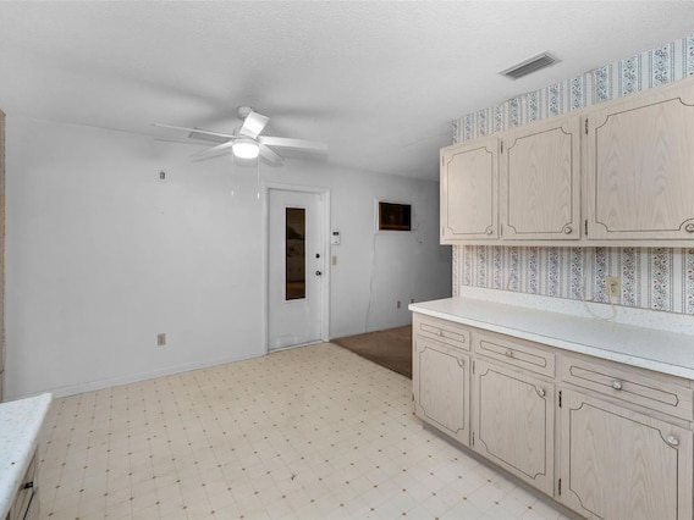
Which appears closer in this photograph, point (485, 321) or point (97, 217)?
point (485, 321)

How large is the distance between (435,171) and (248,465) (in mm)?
4190

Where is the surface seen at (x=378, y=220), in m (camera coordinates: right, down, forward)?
(0.44, -0.56, 4.89)

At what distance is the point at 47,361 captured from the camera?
2.91 meters

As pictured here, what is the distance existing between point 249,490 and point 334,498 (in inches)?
18.1

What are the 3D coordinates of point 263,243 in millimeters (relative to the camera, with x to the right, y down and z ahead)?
(-936, -185, 3892)

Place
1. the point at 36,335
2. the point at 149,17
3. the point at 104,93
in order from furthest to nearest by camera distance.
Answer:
1. the point at 36,335
2. the point at 104,93
3. the point at 149,17

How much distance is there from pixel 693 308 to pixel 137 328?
158 inches

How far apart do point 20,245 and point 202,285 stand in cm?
142

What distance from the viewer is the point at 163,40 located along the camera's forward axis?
1749 mm

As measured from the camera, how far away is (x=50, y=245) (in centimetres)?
292

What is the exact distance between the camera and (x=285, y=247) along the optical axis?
4.13 metres

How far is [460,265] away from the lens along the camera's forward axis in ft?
9.51

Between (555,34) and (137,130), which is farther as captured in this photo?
(137,130)

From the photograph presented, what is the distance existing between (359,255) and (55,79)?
11.2ft

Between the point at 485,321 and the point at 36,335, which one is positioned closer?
the point at 485,321

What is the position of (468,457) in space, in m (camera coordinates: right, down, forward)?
(0.74, 1.21, 2.12)

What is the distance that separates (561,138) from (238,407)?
2.89 meters

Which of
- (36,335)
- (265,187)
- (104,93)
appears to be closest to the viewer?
(104,93)

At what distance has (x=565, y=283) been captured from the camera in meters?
2.22

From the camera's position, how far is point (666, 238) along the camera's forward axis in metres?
1.58

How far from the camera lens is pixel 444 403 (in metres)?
2.21

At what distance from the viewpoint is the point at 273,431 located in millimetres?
2416
